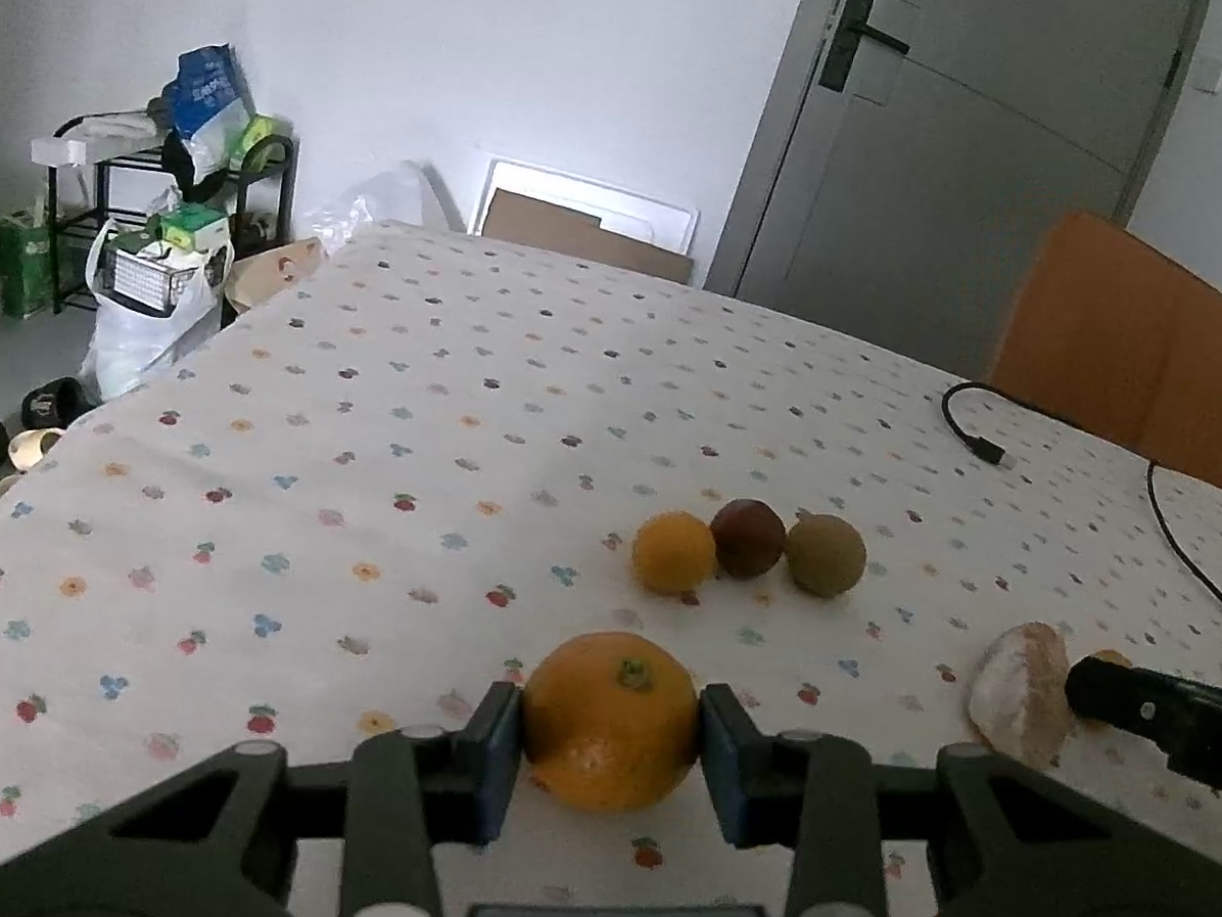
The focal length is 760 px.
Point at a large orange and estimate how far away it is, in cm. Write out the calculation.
Location: (610, 721)
Endpoints: (610, 632), (610, 813)
Apparent size = 813 - 632 = 181 px
Actual size: about 3.6 cm
Depth = focal length * actual size / apparent size = 760 * 3.6 / 181 = 15.1 cm
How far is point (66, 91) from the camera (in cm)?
141.5
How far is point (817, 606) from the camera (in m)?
0.244
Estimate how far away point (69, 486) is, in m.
0.188
